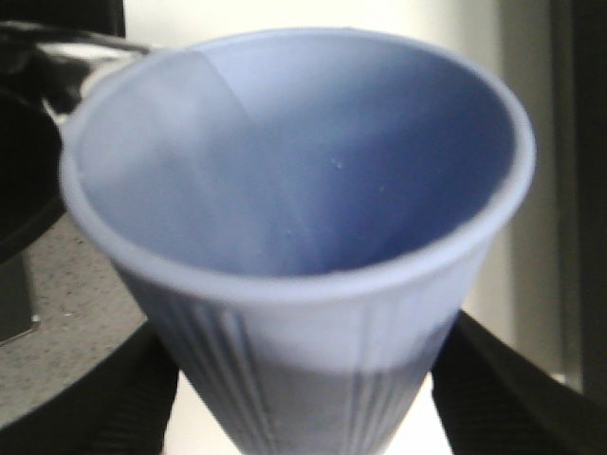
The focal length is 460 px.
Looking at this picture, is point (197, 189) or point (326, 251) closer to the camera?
point (197, 189)

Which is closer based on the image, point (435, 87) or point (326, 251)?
point (435, 87)

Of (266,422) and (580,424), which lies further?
(266,422)

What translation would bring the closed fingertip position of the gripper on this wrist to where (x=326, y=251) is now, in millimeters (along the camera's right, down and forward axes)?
(6, -21, 31)

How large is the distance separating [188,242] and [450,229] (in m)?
0.06

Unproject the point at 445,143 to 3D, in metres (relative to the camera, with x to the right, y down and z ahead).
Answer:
(0.032, -0.017, 0.107)

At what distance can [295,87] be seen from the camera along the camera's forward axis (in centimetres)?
12.4

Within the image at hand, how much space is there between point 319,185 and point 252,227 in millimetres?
23

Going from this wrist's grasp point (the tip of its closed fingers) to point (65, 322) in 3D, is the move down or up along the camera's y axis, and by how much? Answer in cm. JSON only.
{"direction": "down", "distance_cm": 3.5}

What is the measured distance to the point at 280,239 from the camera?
0.476 ft

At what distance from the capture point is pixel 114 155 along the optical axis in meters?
0.09

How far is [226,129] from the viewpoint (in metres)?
0.12

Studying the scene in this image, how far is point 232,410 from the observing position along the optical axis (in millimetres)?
91

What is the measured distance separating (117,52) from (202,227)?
0.243 ft

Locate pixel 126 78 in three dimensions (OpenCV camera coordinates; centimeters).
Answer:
(-3.8, -2.9, 9.9)

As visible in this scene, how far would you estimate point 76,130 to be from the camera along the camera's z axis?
8.4 centimetres

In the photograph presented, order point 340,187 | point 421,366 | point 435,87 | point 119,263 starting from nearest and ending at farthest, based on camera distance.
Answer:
1. point 119,263
2. point 421,366
3. point 435,87
4. point 340,187

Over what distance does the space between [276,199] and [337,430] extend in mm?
67

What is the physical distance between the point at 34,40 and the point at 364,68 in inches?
4.21

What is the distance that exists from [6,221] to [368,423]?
0.12m

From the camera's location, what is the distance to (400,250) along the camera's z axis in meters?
0.13

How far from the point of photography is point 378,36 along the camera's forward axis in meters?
0.12

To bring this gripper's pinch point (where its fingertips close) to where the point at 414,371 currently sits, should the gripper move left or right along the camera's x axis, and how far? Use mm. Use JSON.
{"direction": "right", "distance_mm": 19}

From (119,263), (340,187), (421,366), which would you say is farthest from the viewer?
(340,187)

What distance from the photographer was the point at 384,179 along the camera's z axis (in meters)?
0.13

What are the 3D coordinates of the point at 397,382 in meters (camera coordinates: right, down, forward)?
(0.017, 0.031, 0.088)

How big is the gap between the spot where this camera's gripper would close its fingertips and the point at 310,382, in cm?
3.8
